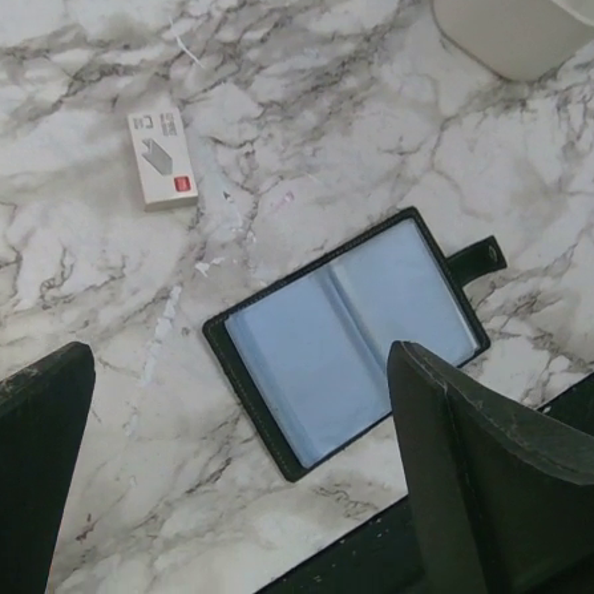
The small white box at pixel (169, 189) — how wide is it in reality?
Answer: I'd say 2.9 centimetres.
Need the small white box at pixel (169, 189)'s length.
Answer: My estimate is 5.5 centimetres.
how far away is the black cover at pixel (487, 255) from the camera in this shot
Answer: It's roughly 35.8 centimetres from the lens.
